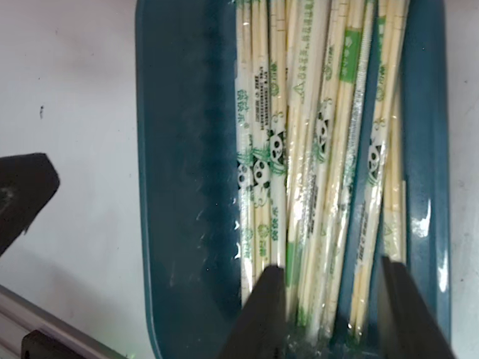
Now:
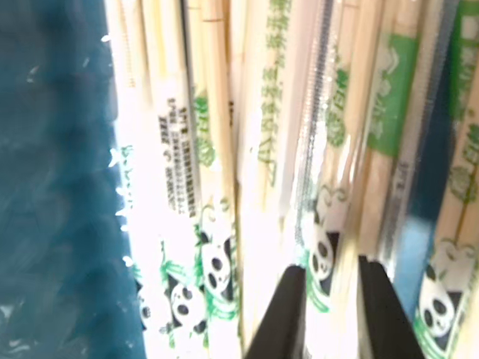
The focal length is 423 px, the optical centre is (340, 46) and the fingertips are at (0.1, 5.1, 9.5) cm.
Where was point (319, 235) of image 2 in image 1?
[321, 124]
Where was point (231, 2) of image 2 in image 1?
[289, 23]
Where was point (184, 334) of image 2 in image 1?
[258, 189]
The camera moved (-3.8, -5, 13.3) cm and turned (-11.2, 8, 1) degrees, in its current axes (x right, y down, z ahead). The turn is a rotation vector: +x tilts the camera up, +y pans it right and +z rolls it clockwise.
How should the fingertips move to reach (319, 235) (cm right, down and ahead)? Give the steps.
In image 1: (321, 124)
Lens distortion: small
Without the rotation = (321, 124) rotated by (11.2, -8, -1) degrees = (262, 42)
Disparity in y = 42 - 235 = -193 px
Pixels from centre = 42 - 46 = -4 px
Depth = (focal length * move down - pixels from centre * move ahead) / disparity = (423 * (-5) - (-4) * 13.3) / (-193) = (-2115 - (-53.2)) / (-193) = -2061.8 / (-193) = 10.7 cm
Right of the camera ~ -0.5 cm
Down from the camera ~ 4.5 cm
Offset = (right, down, depth) - fingertips = (-0.5, 4.5, 10.7) - (0.1, 5.1, 9.5) = (-0.6, -0.6, 1.2) cm
Is that point where the fingertips would close? maybe
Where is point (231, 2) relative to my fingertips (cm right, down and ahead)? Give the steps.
In image 1: (289, 23)
Lens distortion: small
Without the rotation = (289, 23) rotated by (11.2, -8, -1) degrees = (224, -62)
Disparity in y = -62 - 2 = -64 px
Pixels from centre = -62 - 46 = -108 px
Depth = (focal length * move down - pixels from centre * move ahead) / disparity = (423 * (-5) - (-108) * 13.3) / (-64) = (-2115 - (-1436.4)) / (-64) = -678.6 / (-64) = 10.6 cm
Right of the camera = (x - centre x) * depth / focal length = (231 - 340) * 10.6 / 423 = -2.7 cm
Down from the camera = (y - centre y) * depth / focal length = (2 - 46) * 10.6 / 423 = -1.1 cm
Offset = (right, down, depth) - fingertips = (-2.7, -1.1, 10.6) - (0.1, 5.1, 9.5) = (-2.8, -6.2, 1.1) cm
Is that point where the fingertips would close? no
